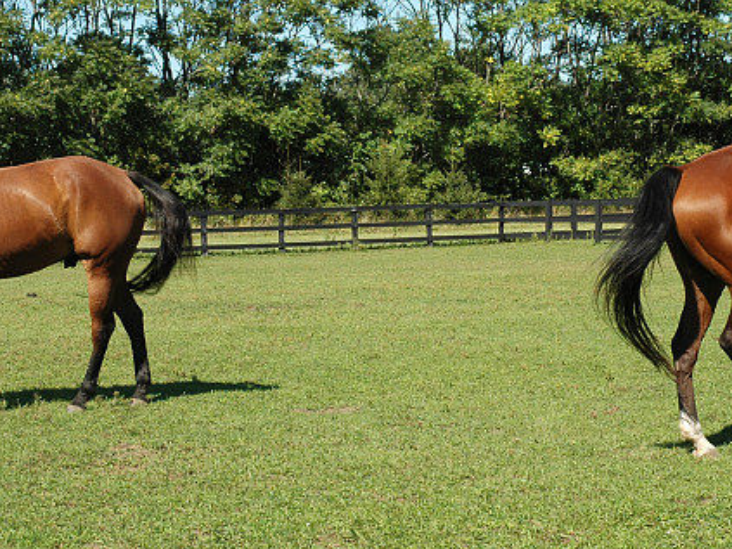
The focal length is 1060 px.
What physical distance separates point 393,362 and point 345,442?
3304mm

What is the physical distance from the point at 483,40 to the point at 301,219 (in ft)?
47.8

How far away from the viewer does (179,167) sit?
131 feet

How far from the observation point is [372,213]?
33.2 m

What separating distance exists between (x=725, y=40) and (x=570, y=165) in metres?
8.06

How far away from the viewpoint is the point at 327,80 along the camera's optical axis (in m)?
41.3

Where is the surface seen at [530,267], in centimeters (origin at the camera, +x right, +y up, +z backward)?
(339, 14, -2169)

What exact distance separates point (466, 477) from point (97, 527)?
2.16m

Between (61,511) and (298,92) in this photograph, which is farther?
(298,92)

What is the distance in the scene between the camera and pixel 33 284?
834 inches

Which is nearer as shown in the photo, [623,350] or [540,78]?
[623,350]

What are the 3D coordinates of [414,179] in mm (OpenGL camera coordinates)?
(1856, 3629, -40304)

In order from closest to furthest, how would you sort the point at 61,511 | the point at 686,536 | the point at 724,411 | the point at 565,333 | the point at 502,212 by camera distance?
the point at 686,536
the point at 61,511
the point at 724,411
the point at 565,333
the point at 502,212

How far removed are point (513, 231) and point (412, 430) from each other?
79.9 feet

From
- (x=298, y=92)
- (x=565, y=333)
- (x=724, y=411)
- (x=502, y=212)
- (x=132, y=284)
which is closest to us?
(x=724, y=411)

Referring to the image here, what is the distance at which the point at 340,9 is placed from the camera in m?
39.7

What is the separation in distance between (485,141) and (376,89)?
6476 millimetres

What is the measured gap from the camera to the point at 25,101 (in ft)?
116

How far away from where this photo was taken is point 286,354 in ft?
38.8

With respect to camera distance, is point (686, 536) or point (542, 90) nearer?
point (686, 536)

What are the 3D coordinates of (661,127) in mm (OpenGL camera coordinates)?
(12445, 6176, -43691)

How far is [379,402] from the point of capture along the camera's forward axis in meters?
8.98

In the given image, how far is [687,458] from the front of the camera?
6749 millimetres
